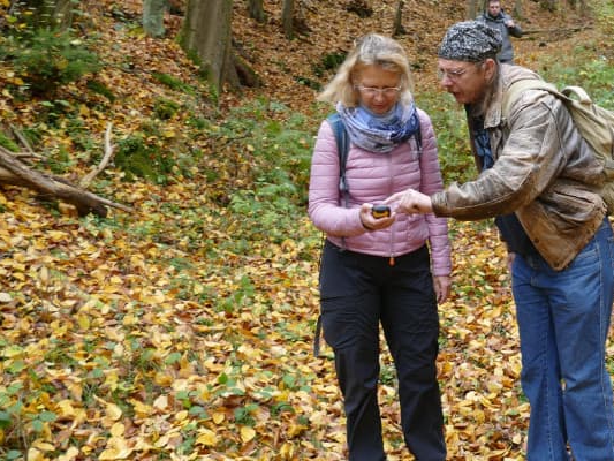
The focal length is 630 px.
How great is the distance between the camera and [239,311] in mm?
5950

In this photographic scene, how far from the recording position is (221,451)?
3.82m

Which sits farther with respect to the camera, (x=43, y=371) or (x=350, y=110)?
(x=43, y=371)

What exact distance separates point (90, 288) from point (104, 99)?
4.59 meters

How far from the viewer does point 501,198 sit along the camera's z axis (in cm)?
257

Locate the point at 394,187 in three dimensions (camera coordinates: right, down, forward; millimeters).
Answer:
(445, -220, 3199)

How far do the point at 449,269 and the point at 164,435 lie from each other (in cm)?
199

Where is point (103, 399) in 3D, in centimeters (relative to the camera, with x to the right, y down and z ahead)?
(-135, 112, 415)

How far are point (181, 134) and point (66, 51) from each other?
1969 mm

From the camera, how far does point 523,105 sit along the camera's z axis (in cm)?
264

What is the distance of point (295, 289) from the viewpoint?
683cm

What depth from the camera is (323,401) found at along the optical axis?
4684 millimetres

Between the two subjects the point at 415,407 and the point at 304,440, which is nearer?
the point at 415,407

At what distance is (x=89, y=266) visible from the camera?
5951 mm

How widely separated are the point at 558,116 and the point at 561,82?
11024 millimetres

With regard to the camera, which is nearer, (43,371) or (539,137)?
(539,137)

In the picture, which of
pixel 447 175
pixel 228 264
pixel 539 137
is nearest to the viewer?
pixel 539 137

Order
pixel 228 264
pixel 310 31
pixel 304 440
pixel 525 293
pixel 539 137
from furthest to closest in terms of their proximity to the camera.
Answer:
1. pixel 310 31
2. pixel 228 264
3. pixel 304 440
4. pixel 525 293
5. pixel 539 137

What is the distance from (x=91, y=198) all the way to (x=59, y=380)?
3256mm

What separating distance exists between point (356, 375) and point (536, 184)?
1339 mm

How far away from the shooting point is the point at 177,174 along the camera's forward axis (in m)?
8.87

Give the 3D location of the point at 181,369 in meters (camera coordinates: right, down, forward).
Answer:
(-0.93, 1.03, 4.66)

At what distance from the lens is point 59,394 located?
4.07m
